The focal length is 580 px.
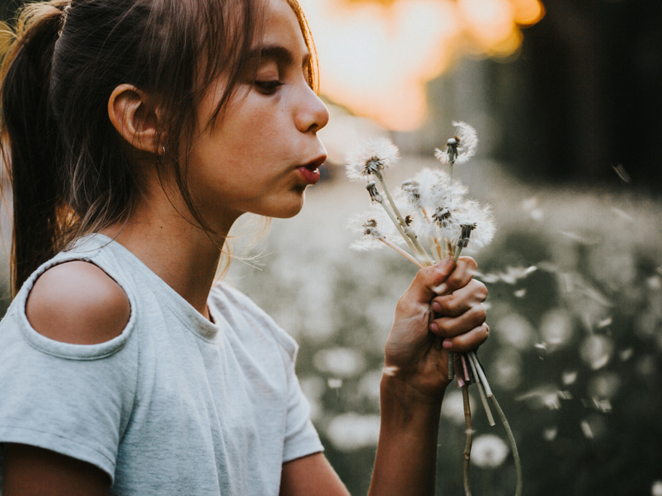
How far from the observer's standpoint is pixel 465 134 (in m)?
1.19

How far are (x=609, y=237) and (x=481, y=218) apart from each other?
103 inches

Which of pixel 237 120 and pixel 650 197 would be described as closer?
pixel 237 120

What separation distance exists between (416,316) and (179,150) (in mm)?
606

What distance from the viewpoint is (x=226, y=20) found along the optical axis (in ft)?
3.80

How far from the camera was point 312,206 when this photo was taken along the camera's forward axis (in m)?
7.38

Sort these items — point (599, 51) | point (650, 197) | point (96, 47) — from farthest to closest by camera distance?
point (599, 51)
point (650, 197)
point (96, 47)

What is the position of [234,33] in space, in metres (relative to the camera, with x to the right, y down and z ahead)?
(-0.19, -0.43, 1.16)

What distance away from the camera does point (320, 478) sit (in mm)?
1434

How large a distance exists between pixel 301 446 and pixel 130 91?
0.92m

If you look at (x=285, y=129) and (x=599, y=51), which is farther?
(x=599, y=51)

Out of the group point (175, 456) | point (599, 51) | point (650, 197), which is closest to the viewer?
point (175, 456)

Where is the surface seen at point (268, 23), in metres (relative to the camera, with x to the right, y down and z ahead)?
(-0.13, -0.46, 1.18)

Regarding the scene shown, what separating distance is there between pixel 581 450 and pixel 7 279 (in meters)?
3.68

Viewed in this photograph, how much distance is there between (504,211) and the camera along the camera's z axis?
5.18 meters

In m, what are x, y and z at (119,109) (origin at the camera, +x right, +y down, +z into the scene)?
(-0.43, -0.28, 1.18)

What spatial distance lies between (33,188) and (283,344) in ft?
2.41

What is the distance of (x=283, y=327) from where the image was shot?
3111 millimetres

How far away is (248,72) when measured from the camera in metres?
1.16

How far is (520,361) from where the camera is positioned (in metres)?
2.57

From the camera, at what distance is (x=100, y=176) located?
122cm

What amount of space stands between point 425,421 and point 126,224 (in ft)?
2.58

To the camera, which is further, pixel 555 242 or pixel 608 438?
pixel 555 242
